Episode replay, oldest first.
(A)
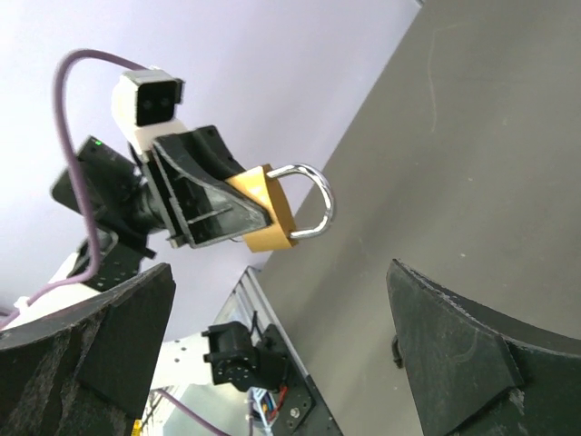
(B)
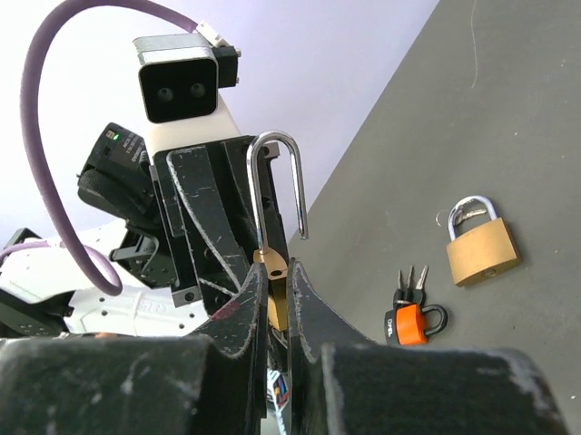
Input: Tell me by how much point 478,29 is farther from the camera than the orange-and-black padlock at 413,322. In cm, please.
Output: Approximately 14.7 centimetres
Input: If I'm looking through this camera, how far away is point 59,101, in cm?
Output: Approximately 61.9 centimetres
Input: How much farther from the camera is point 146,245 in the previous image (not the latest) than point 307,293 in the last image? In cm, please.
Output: 29.2 centimetres
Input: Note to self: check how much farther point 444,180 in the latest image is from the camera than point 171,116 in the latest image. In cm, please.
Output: Approximately 25.4 centimetres
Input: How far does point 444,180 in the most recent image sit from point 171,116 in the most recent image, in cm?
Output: Approximately 37.0 centimetres
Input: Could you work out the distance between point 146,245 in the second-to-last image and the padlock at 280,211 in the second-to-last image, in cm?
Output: Approximately 20.4 centimetres
